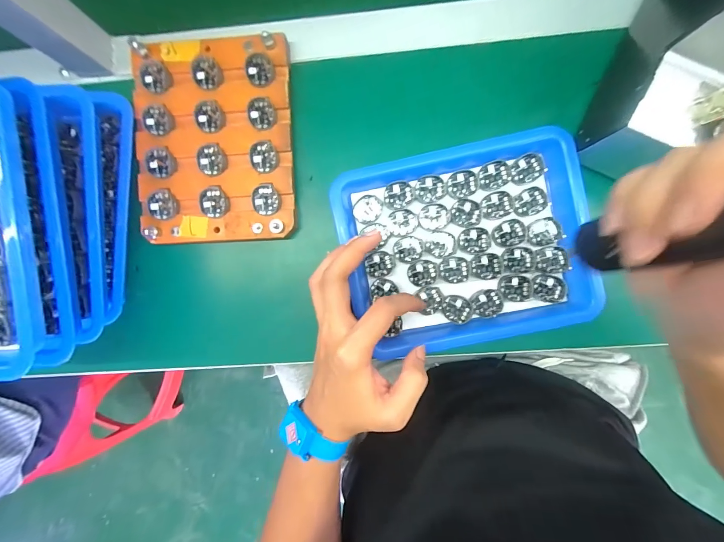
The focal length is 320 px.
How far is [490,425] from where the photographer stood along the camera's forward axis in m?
0.301

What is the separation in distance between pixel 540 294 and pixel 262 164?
281 millimetres

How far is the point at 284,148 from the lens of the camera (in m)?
0.302

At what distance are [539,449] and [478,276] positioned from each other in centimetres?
15.2

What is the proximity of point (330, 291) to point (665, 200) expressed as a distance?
197 mm

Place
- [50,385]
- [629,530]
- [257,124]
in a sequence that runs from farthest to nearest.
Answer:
1. [50,385]
2. [257,124]
3. [629,530]

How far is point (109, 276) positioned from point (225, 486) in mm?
1177

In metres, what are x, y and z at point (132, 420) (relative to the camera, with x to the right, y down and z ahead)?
(-0.877, 0.571, 1.235)

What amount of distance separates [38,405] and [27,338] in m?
0.493

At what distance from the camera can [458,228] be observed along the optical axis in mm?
298

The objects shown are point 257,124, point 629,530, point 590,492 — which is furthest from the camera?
point 257,124

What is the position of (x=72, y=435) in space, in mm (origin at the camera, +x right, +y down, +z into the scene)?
(-670, 382, 748)

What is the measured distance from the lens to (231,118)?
301 millimetres

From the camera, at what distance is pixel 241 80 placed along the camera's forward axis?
0.300m

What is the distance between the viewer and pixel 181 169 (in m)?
0.306

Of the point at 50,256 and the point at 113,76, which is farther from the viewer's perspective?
the point at 113,76

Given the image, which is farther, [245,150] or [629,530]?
[245,150]

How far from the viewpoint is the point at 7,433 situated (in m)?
0.520

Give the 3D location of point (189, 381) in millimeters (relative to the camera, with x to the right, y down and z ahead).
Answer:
(-610, 390, 1139)

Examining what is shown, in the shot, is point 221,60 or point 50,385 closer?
point 221,60

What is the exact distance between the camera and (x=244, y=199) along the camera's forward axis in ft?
0.990

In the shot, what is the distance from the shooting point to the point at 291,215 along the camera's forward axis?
0.303 m

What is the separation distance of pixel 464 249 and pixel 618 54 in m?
0.220
